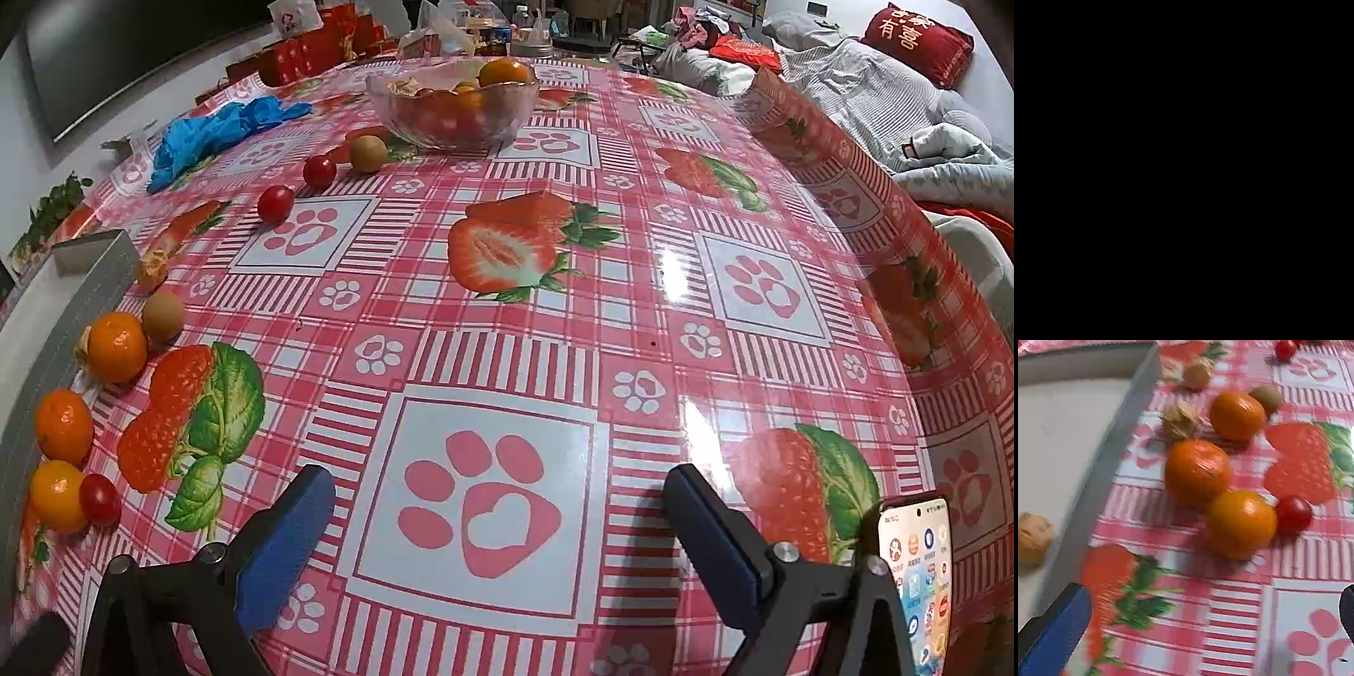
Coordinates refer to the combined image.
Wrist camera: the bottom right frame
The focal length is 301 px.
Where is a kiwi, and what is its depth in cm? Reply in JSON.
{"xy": [1266, 397], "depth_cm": 20.3}
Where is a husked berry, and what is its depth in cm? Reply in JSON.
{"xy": [1030, 538], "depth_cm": 13.7}
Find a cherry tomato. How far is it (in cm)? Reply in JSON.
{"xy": [1293, 514], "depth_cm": 15.2}
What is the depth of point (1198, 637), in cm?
13.3
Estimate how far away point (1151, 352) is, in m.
0.219
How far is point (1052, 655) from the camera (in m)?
0.073
